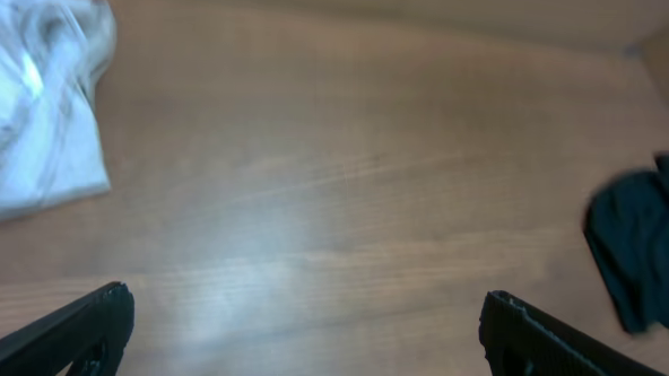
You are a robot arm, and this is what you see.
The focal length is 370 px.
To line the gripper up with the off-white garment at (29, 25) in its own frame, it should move 270 millimeters to the left and 47 millimeters up.
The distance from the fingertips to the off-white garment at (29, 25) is 412 millimeters.
